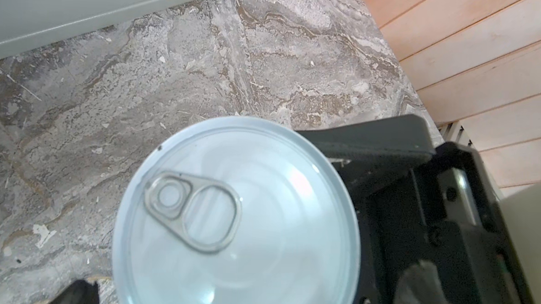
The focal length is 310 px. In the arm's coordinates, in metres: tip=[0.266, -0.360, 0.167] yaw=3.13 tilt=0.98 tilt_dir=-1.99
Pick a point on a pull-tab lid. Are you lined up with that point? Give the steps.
Pull-tab lid: pixel (235, 242)
Spot straight below the gripper: (240, 295)
Gap right in the image ≈ -0.004 m
Gap up in the image ≈ 0.014 m
Image right, in the arm's axes = (cos(yaw), sin(yaw)) = (cos(3.13), sin(3.13)) = (-1.000, 0.012)
Image up, in the arm's axes = (-sin(yaw), cos(yaw)) = (-0.012, -1.000)
Move = gap right × image right + gap up × image up = -0.004 × (-1.000, 0.012) + 0.014 × (-0.012, -1.000) = (0.004, -0.014) m
Goal = tip + move = (0.266, -0.360) + (0.004, -0.014) = (0.270, -0.374) m
Length of the move = √(0.004² + (-0.014)²) = 0.015 m
Lined up (within 0.02 m)? 0.015 < 0.02, so yes
